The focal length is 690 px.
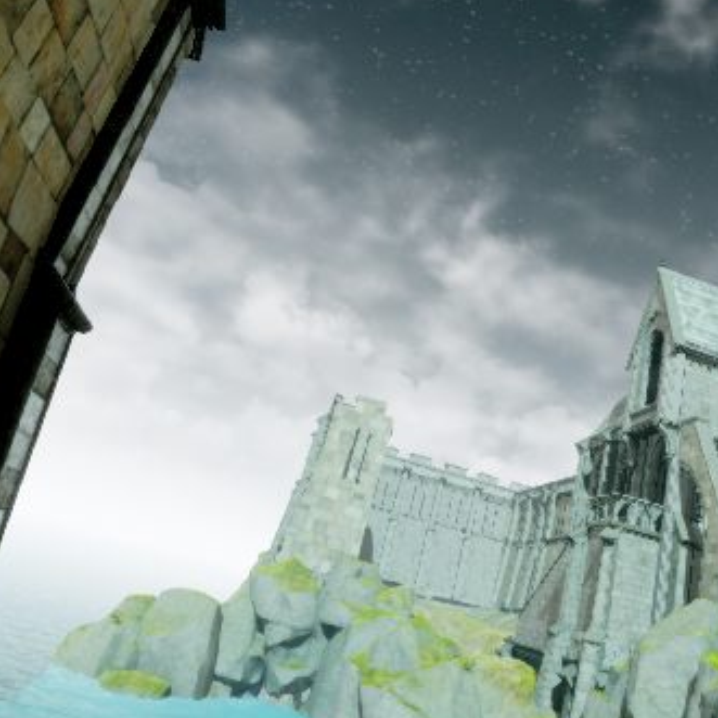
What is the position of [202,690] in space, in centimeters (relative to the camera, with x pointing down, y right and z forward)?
(1974, -880, 4466)

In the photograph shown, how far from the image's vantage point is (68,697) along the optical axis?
142ft

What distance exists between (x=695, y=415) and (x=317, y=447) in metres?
32.9

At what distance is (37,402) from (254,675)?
4466 cm

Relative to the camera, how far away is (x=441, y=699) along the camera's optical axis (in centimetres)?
3056

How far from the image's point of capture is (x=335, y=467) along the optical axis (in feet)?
178

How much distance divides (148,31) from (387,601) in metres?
44.4

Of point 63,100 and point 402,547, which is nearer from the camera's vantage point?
point 63,100

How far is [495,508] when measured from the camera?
223 feet

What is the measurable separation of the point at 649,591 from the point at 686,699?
7.89 metres

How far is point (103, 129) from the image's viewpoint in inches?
340

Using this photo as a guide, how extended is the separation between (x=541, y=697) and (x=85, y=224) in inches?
1225

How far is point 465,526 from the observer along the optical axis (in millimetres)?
67140

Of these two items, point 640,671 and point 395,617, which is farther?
point 395,617

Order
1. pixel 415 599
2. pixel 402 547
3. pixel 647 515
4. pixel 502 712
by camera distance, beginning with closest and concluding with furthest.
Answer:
pixel 502 712, pixel 647 515, pixel 415 599, pixel 402 547

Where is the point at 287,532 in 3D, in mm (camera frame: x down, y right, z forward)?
(12326, -4595, 51915)

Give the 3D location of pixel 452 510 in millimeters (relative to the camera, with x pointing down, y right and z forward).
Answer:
(14607, 9539, 67391)

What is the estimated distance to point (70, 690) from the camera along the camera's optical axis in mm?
43479

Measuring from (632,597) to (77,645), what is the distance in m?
33.2

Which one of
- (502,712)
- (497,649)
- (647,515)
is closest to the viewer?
(502,712)

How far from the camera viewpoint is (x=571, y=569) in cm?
3365

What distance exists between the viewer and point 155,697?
137 ft

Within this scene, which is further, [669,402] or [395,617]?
[395,617]
